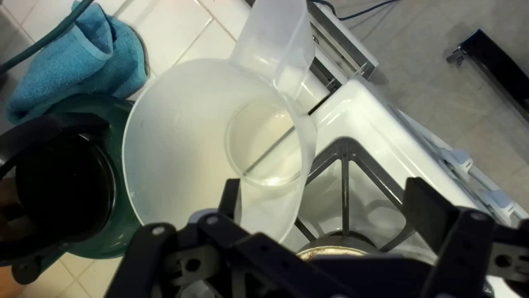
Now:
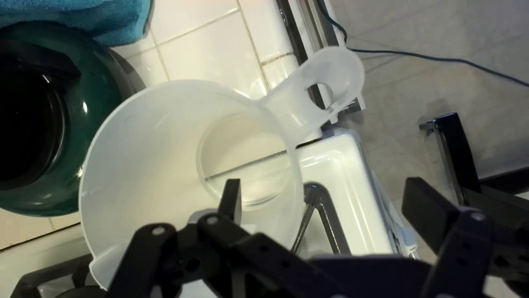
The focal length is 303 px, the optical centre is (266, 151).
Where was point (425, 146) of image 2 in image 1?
[461, 77]
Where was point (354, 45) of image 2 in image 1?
[346, 14]
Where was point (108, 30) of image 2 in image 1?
[119, 84]
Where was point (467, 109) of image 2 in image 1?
[490, 21]
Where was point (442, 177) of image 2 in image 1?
[495, 100]
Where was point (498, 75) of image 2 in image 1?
out of view
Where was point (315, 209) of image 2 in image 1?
[350, 161]
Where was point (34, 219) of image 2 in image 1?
hidden
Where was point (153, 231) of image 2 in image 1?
on the gripper
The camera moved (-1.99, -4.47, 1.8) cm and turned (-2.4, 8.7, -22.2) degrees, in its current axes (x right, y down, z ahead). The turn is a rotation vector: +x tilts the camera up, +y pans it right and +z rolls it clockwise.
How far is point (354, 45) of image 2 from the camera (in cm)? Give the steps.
Match in image 1: (346, 14)
Lens distortion: small
Without the rotation = (346, 14) rotated by (2.4, -8.7, 22.2) degrees = (347, 36)
Shift in y = 36 - 45 = -9 px, too small to triangulate
Estimated depth ≈ 122.5 cm
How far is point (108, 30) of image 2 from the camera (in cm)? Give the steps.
Match in image 1: (119, 84)
Lens distortion: small
Without the rotation = (119, 84) rotated by (2.4, -8.7, 22.2) degrees = (100, -1)
Shift in y = -1 - 30 = -31 px
Pixels from centre = -1 - 151 = -152 px
Depth = (focal length * move down - pixels from centre * move ahead) / shift = (303 * (-4.47) - (-152) * 1.8) / (-31) = (-1354.41 - (-273.6)) / (-31) = -1080.81 / (-31) = 34.9 cm
